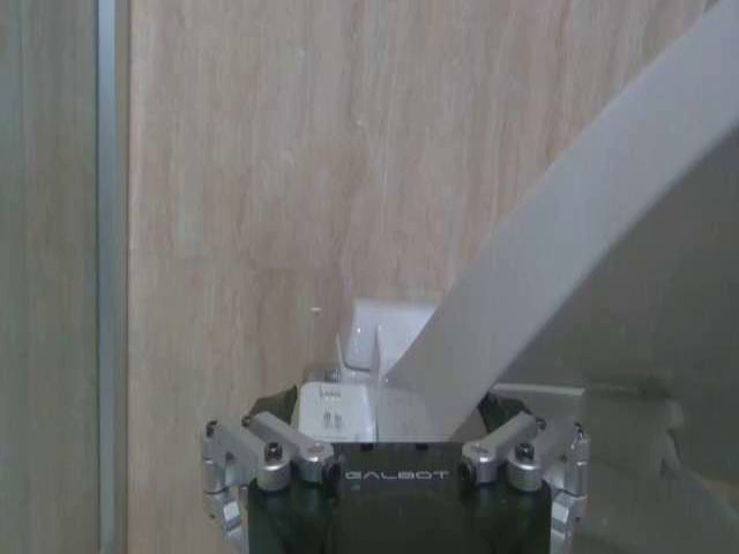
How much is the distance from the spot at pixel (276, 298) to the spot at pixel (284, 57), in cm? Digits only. 32.5
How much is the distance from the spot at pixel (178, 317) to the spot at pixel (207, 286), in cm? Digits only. 6.7
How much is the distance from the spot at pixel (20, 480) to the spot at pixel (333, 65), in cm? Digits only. 68.9
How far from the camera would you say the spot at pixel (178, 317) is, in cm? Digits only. 68.0
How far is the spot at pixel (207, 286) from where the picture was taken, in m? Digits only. 0.682
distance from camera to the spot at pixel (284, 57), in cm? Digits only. 65.7
